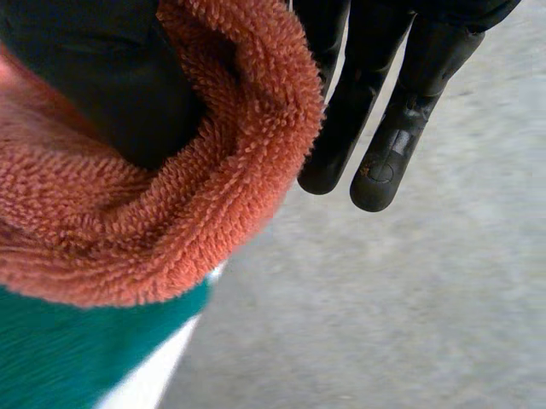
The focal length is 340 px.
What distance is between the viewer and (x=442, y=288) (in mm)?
566

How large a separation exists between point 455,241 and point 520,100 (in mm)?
226

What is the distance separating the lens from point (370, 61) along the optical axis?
130 mm

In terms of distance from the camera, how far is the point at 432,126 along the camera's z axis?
1.612 feet

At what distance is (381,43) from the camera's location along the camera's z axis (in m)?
0.122

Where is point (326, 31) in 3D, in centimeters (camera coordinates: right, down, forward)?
(2.2, -6.7, 13.1)

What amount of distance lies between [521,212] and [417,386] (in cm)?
37.1

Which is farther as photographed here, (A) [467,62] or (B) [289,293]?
(B) [289,293]

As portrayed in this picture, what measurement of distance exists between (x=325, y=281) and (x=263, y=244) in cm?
12.7

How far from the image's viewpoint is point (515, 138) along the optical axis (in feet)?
1.591

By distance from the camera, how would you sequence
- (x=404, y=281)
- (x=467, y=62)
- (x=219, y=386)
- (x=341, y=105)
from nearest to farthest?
(x=341, y=105) < (x=467, y=62) < (x=404, y=281) < (x=219, y=386)

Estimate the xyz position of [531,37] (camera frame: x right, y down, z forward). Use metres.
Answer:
(0.351, -0.220, 0.447)

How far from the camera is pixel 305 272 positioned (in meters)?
0.582

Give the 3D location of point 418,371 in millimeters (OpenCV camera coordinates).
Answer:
(277, 319, 622)

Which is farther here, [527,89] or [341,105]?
[527,89]

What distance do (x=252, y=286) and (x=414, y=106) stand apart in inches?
20.42

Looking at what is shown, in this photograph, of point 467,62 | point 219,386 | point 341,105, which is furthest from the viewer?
point 219,386

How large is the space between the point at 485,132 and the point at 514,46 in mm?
117

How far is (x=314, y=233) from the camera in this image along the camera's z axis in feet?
1.836

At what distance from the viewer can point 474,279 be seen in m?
0.556

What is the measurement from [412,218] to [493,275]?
0.563ft

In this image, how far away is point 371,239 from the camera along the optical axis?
552 millimetres

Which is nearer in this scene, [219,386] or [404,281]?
[404,281]
